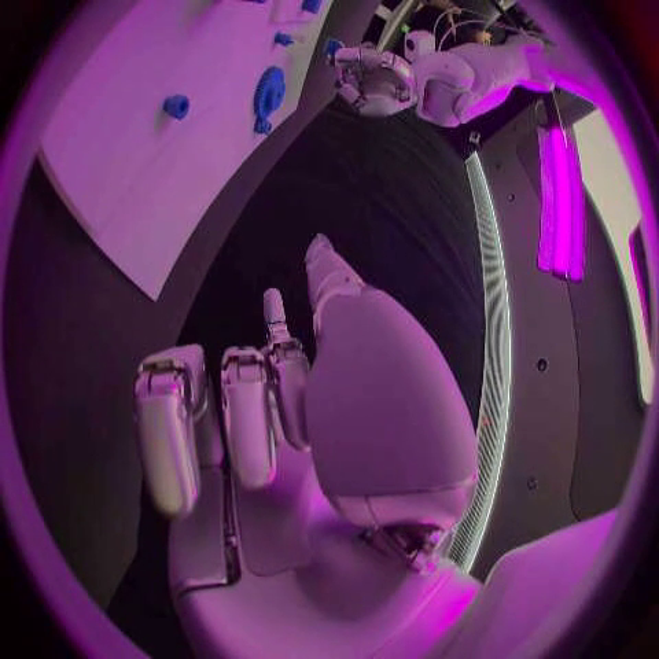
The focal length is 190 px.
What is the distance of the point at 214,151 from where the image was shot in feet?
0.504
